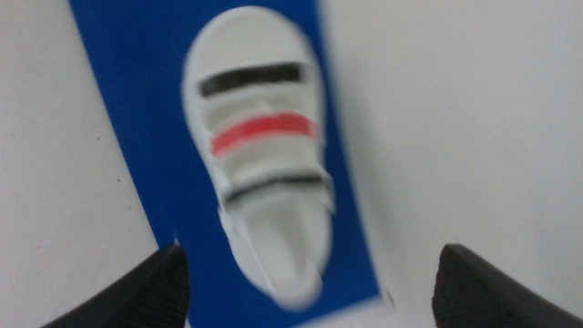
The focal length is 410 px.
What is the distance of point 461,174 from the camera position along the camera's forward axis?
0.693ft

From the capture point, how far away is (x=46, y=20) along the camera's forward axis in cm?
17.4

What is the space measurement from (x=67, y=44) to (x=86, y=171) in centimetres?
5.5

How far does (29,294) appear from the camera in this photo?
191 millimetres

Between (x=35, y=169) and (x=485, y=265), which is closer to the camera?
(x=485, y=265)

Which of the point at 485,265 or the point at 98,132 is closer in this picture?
the point at 485,265

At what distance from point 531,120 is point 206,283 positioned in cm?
18.1

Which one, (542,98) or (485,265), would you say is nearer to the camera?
(485,265)

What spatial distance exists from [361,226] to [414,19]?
102 millimetres

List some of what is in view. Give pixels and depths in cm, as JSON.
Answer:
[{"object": "mat", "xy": [137, 108], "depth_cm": 18.4}, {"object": "shoe", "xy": [260, 173], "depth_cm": 16.8}]

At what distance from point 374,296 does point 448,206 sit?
6.1 centimetres

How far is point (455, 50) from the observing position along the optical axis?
196mm

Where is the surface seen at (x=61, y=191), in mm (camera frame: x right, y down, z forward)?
(-103, 13, 185)

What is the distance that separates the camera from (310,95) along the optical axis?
187mm

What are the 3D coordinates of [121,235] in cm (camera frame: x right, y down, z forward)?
(-7.9, 3.4, 19.2)

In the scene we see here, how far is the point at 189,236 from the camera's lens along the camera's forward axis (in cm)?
19.7

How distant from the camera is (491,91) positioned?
0.663ft

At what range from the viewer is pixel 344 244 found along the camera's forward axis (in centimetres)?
21.0
